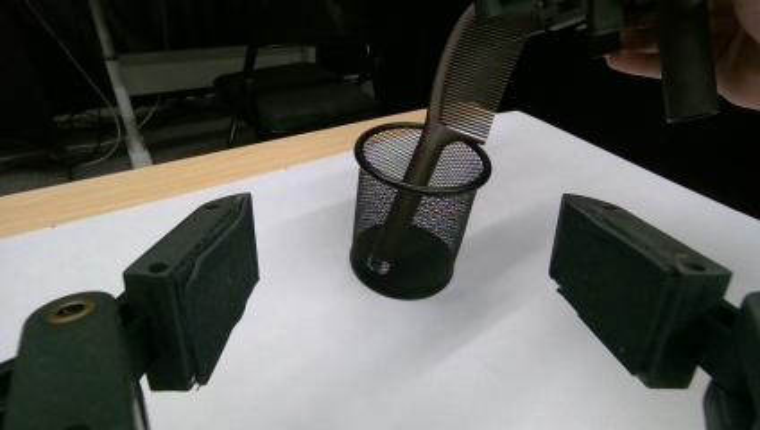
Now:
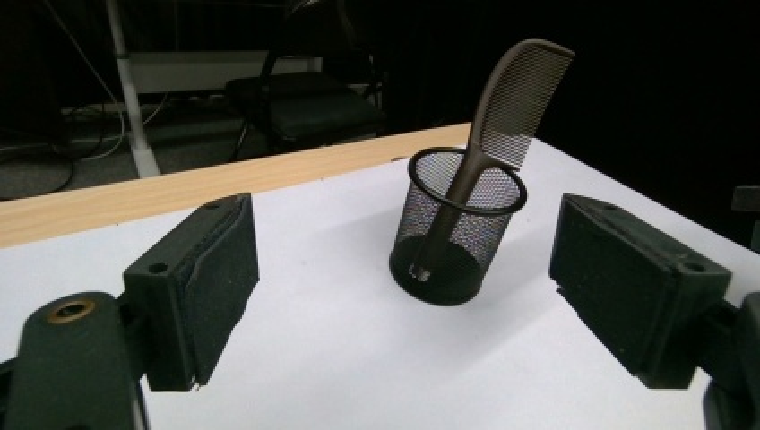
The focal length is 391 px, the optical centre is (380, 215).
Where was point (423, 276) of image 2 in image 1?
[383, 269]
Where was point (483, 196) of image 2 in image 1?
[445, 175]
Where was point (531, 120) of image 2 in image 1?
[495, 86]
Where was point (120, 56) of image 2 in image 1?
[109, 58]
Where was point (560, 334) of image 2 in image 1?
[540, 326]
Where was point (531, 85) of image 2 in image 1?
[495, 45]
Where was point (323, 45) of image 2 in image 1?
[306, 31]
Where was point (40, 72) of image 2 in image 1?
[28, 79]
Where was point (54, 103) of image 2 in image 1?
[45, 109]
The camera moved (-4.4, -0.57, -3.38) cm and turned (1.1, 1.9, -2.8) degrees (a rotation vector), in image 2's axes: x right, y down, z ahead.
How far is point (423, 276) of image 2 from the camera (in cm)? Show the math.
Match in image 1: (383, 269)
Lens distortion: small
Without the rotation = (383, 269) rotated by (-1.1, -1.9, 2.8) degrees = (367, 276)
Disparity in x = 367 − 423 = -56 px
Pixels from centre = 367 − 380 = -13 px
Depth = (focal length × move right − pixels from centre × move ahead) / disparity = (391 × (-4.4) − (-13) × (-3.38)) / (-56) = (-1720.4 − 43.94) / (-56) = -1764.34 / (-56) = 31.5 cm
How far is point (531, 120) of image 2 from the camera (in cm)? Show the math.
Match in image 1: (495, 86)
Lens distortion: small
Without the rotation = (495, 86) rotated by (-1.1, -1.9, 2.8) degrees = (486, 101)
Disparity in x = 486 − 531 = -45 px
Pixels from centre = 486 − 380 = 106 px
Depth = (focal length × move right − pixels from centre × move ahead) / disparity = (391 × (-4.4) − 106 × (-3.38)) / (-45) = (-1720.4 − (-358.28)) / (-45) = -1362.12 / (-45) = 30.3 cm
